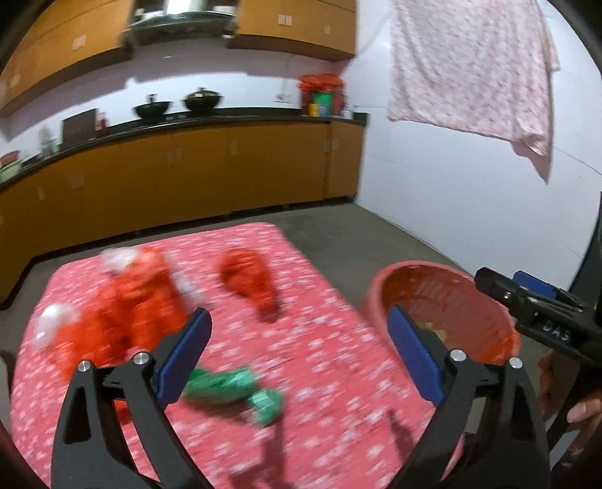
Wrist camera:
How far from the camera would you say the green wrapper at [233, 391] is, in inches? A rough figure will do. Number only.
6
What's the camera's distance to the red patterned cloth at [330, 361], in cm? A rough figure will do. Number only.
23
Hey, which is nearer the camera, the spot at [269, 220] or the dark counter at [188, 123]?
dark counter at [188, 123]
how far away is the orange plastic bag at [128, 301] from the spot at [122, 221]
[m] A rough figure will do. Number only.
1.51
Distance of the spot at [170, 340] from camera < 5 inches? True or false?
true
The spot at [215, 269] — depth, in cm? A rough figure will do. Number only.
36
